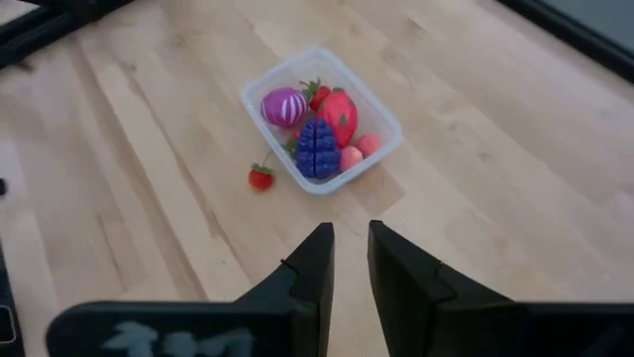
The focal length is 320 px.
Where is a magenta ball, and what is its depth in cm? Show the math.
Position in the image: (284, 105)
Edge pixels: (269, 92), (297, 120)
Span in the image = √((297 − 269)² + (120 − 92)²) = 40 px
Physical span ≈ 4.6 cm
Distance = focal length × physical span / span in the image = 320 × 4.6 / 40 = 36.8 cm
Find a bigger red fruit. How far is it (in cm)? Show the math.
Position in the image: (338, 108)
Edge pixels: (326, 96), (353, 134)
Span in the image = √((353 − 326)² + (134 − 96)²) = 47 px
Physical span ≈ 5.3 cm
Distance = focal length × physical span / span in the image = 320 × 5.3 / 47 = 36.1 cm
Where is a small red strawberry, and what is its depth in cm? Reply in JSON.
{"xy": [315, 92], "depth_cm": 38.6}
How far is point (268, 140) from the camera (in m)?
0.34
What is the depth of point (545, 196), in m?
0.33
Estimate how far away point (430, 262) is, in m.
0.07
